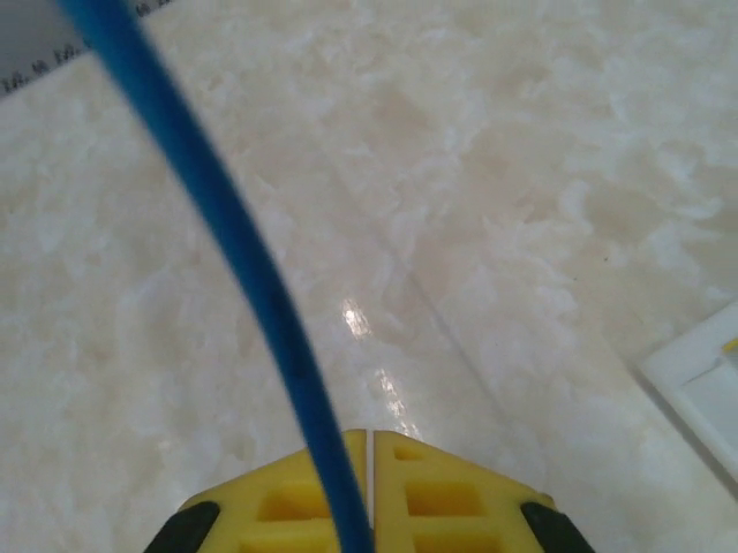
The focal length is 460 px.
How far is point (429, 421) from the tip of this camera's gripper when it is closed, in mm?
142

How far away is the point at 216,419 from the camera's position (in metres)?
0.251

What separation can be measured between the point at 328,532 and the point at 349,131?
10.91 inches

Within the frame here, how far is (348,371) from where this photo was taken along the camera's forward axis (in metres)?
0.246

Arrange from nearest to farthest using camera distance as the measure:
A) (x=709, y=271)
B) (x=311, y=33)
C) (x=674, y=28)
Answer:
1. (x=709, y=271)
2. (x=674, y=28)
3. (x=311, y=33)

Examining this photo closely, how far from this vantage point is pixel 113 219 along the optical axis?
31.7cm

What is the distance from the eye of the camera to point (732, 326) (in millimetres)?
163

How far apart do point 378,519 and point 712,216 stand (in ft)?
0.843

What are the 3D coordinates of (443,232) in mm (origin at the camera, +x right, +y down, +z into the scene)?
(43, -28, 262)

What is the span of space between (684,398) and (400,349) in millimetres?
127

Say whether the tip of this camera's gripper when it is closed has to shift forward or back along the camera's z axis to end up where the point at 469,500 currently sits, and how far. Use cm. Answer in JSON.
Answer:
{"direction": "back", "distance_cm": 2.4}

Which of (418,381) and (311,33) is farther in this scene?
(311,33)

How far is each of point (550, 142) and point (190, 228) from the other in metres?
0.234

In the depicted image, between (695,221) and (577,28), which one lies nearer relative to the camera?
(695,221)

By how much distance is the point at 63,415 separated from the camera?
0.272m

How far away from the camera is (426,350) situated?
241 mm

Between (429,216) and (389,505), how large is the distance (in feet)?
0.720

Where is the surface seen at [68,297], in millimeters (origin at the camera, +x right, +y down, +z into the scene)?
(-202, 11, 301)

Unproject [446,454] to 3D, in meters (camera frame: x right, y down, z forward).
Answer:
(0.013, 0.030, 0.078)

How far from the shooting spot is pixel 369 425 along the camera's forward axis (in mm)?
233

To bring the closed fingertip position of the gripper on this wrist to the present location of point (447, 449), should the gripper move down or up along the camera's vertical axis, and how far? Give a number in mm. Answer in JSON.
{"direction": "down", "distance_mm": 47}

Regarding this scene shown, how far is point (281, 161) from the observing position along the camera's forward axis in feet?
0.998

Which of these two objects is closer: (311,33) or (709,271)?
(709,271)

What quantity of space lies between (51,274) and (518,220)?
31.1 centimetres

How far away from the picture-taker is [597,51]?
0.929 feet

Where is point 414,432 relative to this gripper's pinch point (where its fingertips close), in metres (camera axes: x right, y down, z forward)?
(0.022, 0.041, 0.134)

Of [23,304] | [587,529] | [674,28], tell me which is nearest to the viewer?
[587,529]
